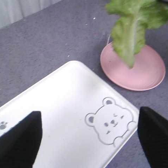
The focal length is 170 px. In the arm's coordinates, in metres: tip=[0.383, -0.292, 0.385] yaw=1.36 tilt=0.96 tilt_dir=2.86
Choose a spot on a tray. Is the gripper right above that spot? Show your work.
Tray: at (51, 109)
Going straight down, the gripper lands at: (71, 167)
Offset right in the image: about -0.057 m
Offset up in the image: about 0.132 m
Image right, in the arm's axes = (cos(yaw), sin(yaw)) = (cos(1.36), sin(1.36)) = (0.209, 0.978)
Image up, in the arm's axes = (-sin(yaw), cos(yaw)) = (-0.978, 0.209)
Move = offset right * image right + offset up * image up = -0.057 * (0.209, 0.978) + 0.132 * (-0.978, 0.209) = (-0.141, -0.028) m
Target = tip + move = (0.383, -0.292) + (-0.141, -0.028) = (0.242, -0.320) m
Distance to move = sqrt((-0.141)^2 + (-0.028)^2) = 0.144 m
Lined up (within 0.02 m)? 0.144 >= 0.02, so no
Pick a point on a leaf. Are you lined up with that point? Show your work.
Leaf: at (131, 31)
Going straight down, the gripper lands at: (71, 167)
Offset right in the image: about 0.088 m
Offset up in the image: about 0.196 m
Image right, in the arm's axes = (cos(yaw), sin(yaw)) = (cos(1.36), sin(1.36)) = (0.209, 0.978)
Image up, in the arm's axes = (-sin(yaw), cos(yaw)) = (-0.978, 0.209)
Move = offset right * image right + offset up * image up = 0.088 * (0.209, 0.978) + 0.196 * (-0.978, 0.209) = (-0.173, 0.127) m
Target = tip + move = (0.383, -0.292) + (-0.173, 0.127) = (0.210, -0.165) m
Distance to move = sqrt((-0.173)^2 + 0.127^2) = 0.215 m
Lined up (within 0.02 m)? 0.215 >= 0.02, so no
